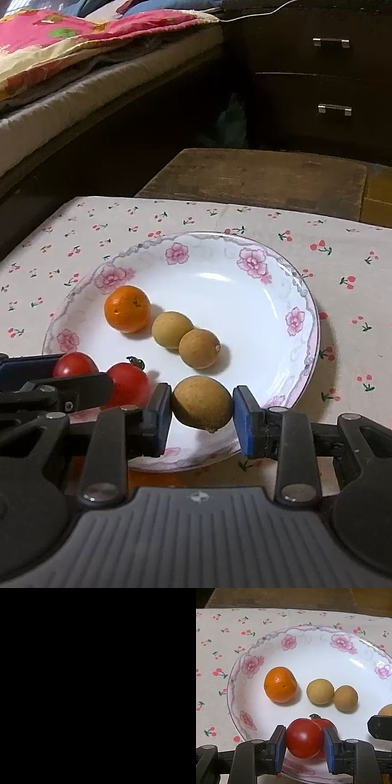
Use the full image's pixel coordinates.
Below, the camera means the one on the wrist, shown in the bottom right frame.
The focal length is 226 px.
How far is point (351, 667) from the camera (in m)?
0.266
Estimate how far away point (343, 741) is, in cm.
11.9
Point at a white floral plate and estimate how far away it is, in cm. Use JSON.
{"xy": [323, 654], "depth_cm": 27.1}
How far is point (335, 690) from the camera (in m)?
0.244
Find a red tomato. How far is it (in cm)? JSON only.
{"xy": [303, 738], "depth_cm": 14.3}
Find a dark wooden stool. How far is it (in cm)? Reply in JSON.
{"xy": [284, 592], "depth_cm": 40.3}
